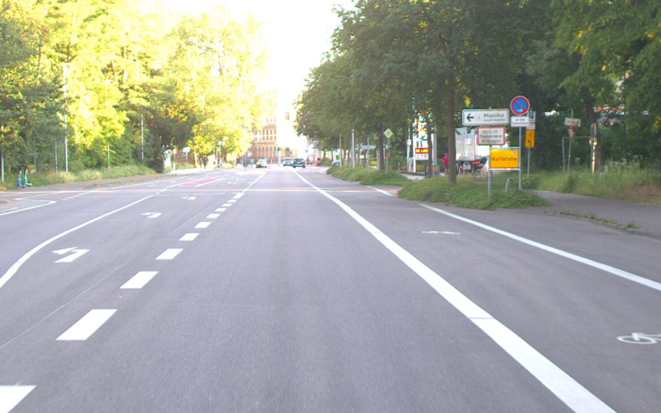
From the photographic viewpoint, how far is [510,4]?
60.8 meters

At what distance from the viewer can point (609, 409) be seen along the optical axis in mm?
10932

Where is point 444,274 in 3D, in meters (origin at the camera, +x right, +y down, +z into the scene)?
(1.44, 0.85, 22.64)

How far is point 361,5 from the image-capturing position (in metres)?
61.9

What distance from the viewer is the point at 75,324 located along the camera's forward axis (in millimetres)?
15862

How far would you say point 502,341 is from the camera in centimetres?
1468

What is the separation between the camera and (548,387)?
11.8 meters

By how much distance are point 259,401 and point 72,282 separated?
34.5 ft

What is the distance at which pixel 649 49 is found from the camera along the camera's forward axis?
56816 millimetres

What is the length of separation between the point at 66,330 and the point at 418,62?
45332 mm

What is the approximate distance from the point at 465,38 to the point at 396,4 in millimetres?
2668

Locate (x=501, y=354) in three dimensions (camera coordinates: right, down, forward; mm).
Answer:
(1312, 1124, 13805)

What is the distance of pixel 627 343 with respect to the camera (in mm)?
14845

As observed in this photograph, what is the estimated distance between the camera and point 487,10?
60.5 meters

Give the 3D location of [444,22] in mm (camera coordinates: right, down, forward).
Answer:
(4142, -6634, 65067)

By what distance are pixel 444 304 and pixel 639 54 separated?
1570 inches
